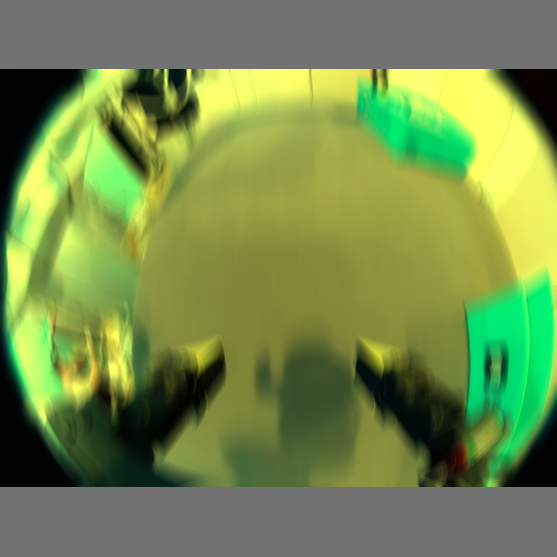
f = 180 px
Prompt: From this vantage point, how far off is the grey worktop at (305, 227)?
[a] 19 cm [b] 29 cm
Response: b

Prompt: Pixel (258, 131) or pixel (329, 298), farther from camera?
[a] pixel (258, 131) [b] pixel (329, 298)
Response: a

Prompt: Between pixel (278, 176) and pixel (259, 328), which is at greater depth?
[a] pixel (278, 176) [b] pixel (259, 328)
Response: a

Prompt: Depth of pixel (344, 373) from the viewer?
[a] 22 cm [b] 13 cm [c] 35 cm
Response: a

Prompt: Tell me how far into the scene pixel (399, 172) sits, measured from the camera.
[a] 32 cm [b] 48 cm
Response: a

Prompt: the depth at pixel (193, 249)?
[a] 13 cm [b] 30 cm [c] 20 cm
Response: b

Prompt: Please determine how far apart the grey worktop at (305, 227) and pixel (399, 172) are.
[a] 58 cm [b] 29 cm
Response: b

